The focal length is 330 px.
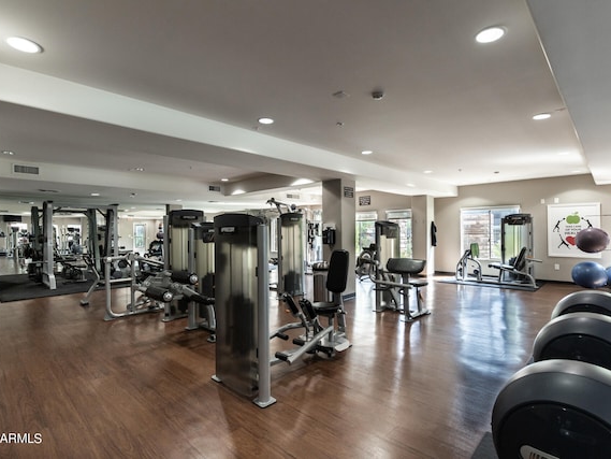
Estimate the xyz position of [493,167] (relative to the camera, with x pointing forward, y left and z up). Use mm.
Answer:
(6780, -3923, 1301)

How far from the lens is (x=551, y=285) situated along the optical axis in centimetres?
787

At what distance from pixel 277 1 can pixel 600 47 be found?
1.89 m

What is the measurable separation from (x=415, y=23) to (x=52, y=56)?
2.68m

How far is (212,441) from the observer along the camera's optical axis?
2.20m

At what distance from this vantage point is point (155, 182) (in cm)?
776

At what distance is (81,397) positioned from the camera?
2.81 m

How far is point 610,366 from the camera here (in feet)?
6.94

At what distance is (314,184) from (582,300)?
509 centimetres

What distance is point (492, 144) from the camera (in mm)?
5034

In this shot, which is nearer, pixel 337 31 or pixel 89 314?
pixel 337 31

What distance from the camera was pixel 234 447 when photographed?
212cm

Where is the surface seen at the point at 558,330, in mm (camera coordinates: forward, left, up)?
(2291, -1793, -713)

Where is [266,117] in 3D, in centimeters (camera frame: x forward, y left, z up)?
(386, 45, 131)

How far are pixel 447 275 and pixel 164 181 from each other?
8.13 m

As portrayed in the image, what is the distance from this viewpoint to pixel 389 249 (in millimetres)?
6518

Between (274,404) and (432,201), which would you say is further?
(432,201)

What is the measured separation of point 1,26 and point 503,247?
9798 mm

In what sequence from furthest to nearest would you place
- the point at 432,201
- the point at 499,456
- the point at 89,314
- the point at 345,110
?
the point at 432,201 → the point at 89,314 → the point at 345,110 → the point at 499,456

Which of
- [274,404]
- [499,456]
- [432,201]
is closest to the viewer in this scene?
[499,456]

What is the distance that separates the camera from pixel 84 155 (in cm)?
556

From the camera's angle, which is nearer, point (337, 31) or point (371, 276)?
point (337, 31)

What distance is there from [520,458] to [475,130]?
394cm
